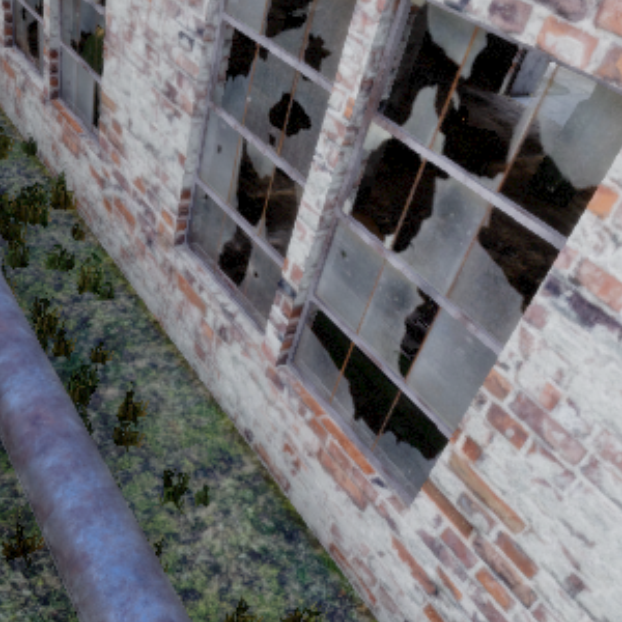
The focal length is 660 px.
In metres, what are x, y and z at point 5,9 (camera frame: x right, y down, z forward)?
(-4.66, -4.54, 9.81)

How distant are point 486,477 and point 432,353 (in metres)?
2.30

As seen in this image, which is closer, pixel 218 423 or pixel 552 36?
pixel 552 36

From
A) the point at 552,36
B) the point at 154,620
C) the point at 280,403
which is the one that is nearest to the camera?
the point at 552,36

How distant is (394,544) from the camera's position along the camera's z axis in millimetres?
5079

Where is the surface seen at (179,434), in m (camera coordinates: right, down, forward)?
(-1.32, 1.24, 6.43)

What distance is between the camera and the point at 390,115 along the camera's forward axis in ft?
29.3

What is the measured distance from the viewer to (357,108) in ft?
14.9

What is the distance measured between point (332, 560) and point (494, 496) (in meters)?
2.10

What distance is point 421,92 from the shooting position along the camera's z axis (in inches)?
652

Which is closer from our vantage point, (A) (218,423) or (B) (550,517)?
(B) (550,517)

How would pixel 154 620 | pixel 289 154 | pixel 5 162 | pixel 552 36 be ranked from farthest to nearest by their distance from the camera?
pixel 289 154, pixel 5 162, pixel 154 620, pixel 552 36

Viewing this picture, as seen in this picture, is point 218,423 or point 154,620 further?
point 218,423

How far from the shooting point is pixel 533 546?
160 inches

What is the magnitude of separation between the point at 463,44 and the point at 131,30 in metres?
13.4

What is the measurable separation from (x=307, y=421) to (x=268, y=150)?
2.31 meters

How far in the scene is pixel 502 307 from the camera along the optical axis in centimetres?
948

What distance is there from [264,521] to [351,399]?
6.26 feet

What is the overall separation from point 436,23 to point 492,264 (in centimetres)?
1097

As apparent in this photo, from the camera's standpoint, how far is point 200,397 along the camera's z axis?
690cm

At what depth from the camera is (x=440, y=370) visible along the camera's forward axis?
618cm

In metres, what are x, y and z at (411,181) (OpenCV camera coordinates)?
(1.75, -2.30, 12.31)

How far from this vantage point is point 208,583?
5.29m
